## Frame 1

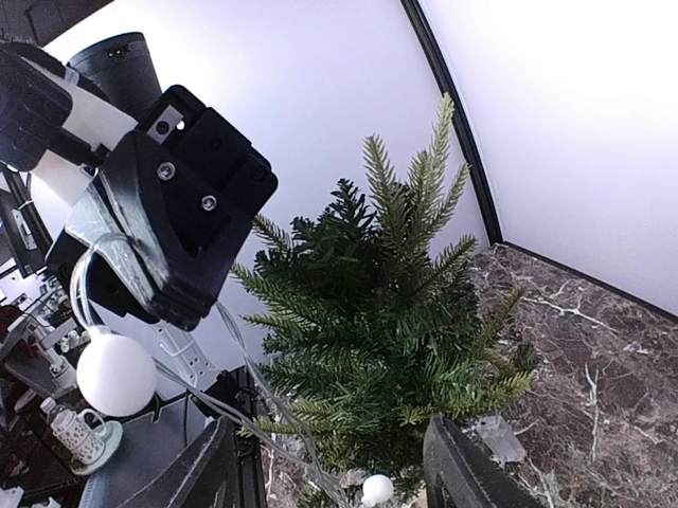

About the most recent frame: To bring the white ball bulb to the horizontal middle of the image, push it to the right.
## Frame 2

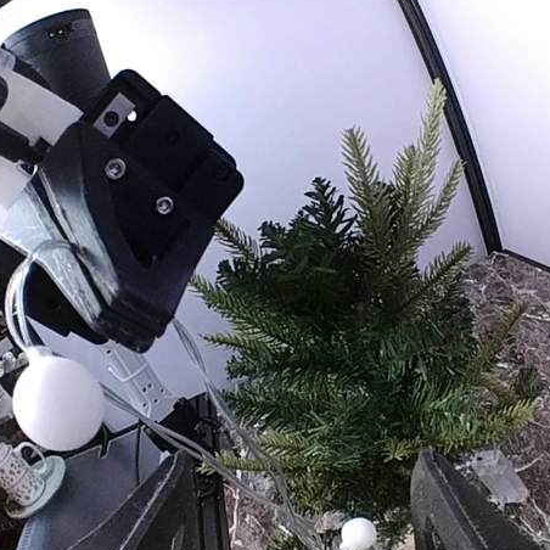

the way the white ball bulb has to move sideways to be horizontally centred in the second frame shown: right.
